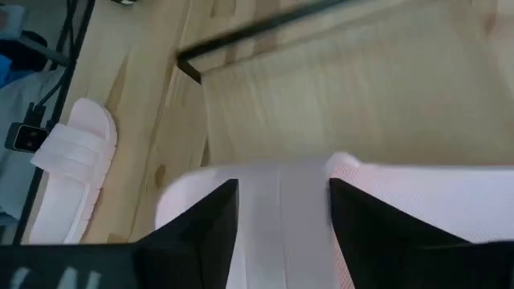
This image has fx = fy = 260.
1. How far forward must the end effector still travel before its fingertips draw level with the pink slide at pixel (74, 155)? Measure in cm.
~25.4 centimetres
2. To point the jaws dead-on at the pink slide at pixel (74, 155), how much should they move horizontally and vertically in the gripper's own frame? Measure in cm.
Left: 28.7 centimetres, down: 9.1 centimetres
